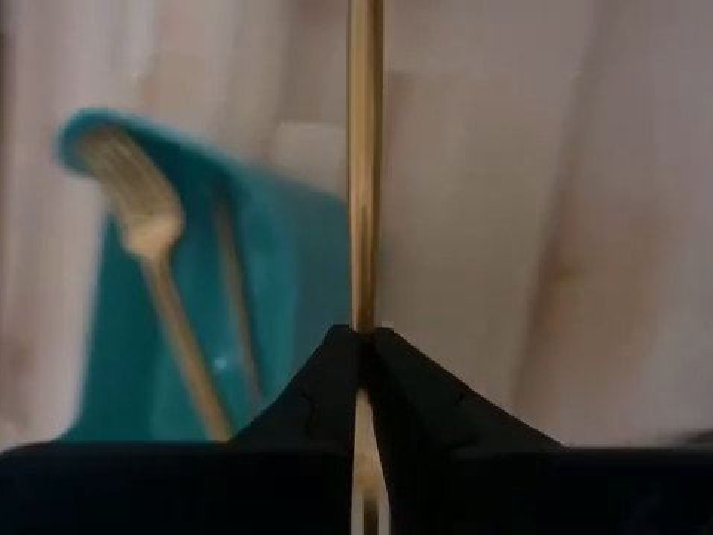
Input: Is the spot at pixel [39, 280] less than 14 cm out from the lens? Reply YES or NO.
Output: NO
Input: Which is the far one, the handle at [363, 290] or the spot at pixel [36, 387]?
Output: Farther: the spot at pixel [36, 387]
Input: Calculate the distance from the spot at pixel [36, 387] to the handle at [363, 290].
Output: I get 34.3 cm.
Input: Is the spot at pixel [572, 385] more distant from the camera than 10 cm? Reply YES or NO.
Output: YES
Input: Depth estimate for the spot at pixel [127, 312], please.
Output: The spot at pixel [127, 312] sits about 24.4 cm away.
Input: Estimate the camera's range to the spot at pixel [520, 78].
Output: It's about 19.8 cm away.
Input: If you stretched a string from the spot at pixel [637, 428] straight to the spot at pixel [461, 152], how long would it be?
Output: My estimate is 12.9 cm.
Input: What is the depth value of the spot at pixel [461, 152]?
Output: It's roughly 20.9 cm from the lens.
